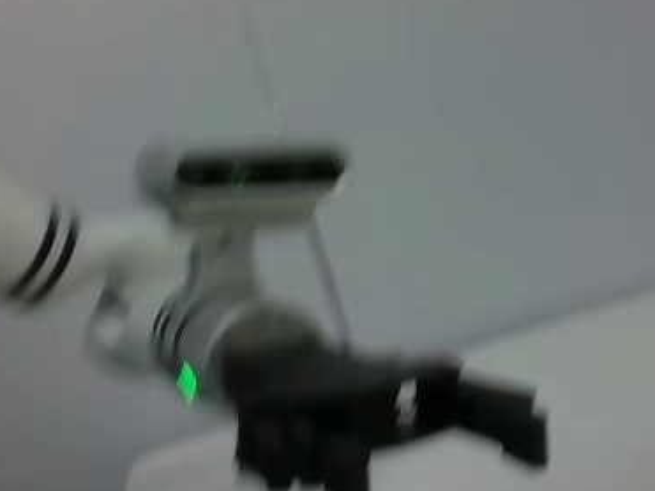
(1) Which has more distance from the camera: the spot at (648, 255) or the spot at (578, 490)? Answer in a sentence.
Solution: I'd go with the spot at (648, 255).
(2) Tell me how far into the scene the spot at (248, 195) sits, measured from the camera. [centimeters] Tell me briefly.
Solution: 52.4 cm or so.
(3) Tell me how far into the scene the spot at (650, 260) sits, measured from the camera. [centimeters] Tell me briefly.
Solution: Roughly 93.9 cm from the viewpoint.
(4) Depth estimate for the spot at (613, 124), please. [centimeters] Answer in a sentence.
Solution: It's about 91.5 cm away.
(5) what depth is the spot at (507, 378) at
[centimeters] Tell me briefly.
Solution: About 82.7 cm.
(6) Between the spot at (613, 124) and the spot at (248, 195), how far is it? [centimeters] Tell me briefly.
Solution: Close to 49.2 cm.
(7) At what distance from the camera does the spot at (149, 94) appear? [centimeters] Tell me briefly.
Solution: Approximately 86.0 cm.
